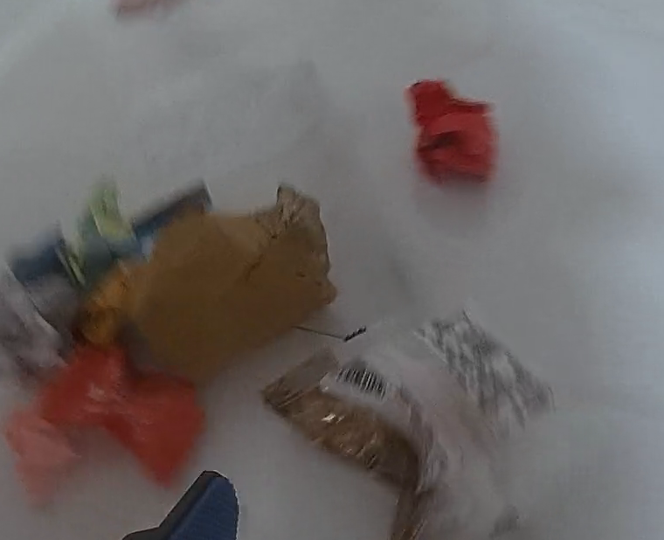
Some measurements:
Prompt: Distance of pixel (93,313) from the lens?
Response: 9.0 in

Prompt: Is pixel (510,30) farther from the camera than pixel (197,335)? Reply YES or NO.
Response: YES

Prompt: From this vantage point, how far off is pixel (323,70)?
Response: 16.3 in

